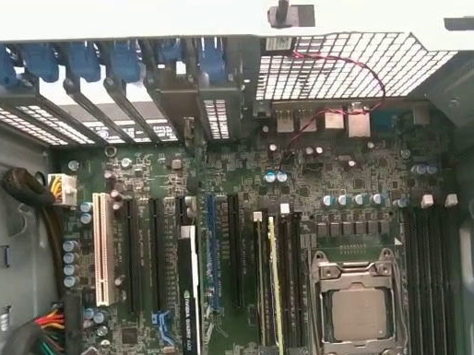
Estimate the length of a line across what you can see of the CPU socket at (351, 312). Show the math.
Actual size ≈ 7.3 cm
Edges: (313, 315), (401, 309)
Size in pixels = √((401 − 313)² + (315 − 309)²) = 88 px
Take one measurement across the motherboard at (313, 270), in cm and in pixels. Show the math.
Actual size ≈ 31.0 cm
Edges: (67, 285), (453, 262)
Size in pixels = √((453 − 67)² + (285 − 262)²) = 387 px
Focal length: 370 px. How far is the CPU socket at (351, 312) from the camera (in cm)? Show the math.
Depth = focal length × actual size / size in pixels = 370 × 7.3 / 88 = 30.7 cm
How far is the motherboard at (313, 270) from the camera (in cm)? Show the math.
Depth = focal length × actual size / size in pixels = 370 × 31.0 / 387 = 29.6 cm
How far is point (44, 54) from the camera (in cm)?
16.9
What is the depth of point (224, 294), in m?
0.29
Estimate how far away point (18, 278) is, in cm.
24.0
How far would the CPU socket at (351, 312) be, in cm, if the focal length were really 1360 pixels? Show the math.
Depth = focal length × actual size / size in pixels = 1360 × 7.3 / 88 = 112.8 cm
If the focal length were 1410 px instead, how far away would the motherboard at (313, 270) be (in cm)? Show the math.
Depth = focal length × actual size / size in pixels = 1410 × 31.0 / 387 = 112.9 cm
